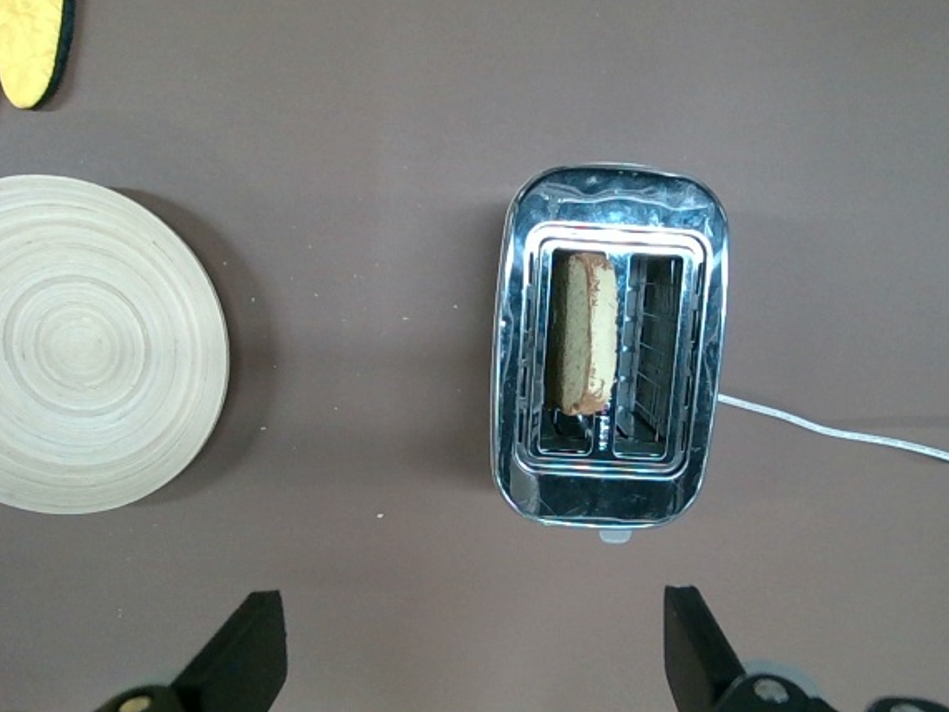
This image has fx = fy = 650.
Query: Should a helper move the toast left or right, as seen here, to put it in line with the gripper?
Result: Left.
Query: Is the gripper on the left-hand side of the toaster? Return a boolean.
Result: True
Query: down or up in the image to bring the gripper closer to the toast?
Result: Up.
